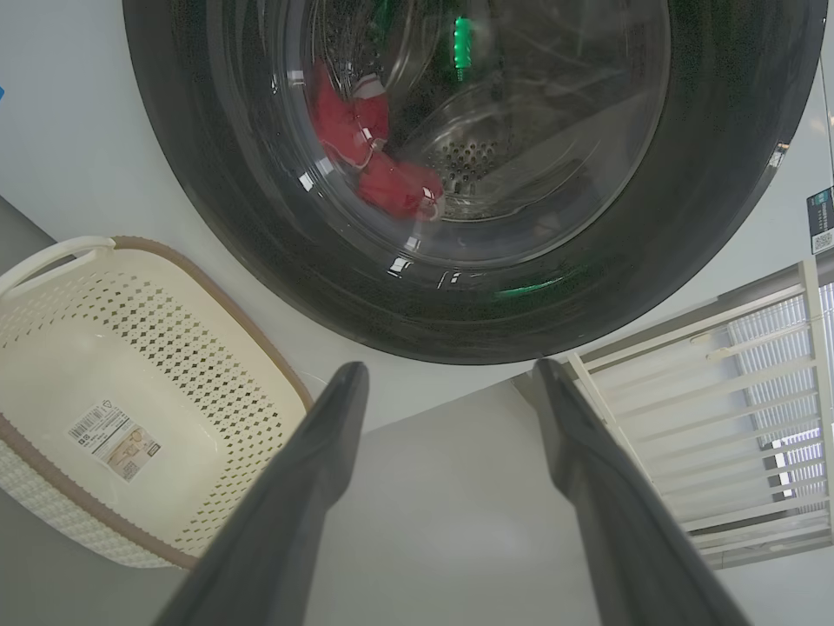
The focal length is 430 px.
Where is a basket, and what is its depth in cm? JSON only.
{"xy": [126, 398], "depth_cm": 45.1}
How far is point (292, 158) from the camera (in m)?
0.375
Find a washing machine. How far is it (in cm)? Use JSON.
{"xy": [636, 155], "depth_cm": 35.3}
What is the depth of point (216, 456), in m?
0.502
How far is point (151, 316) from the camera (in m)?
0.458
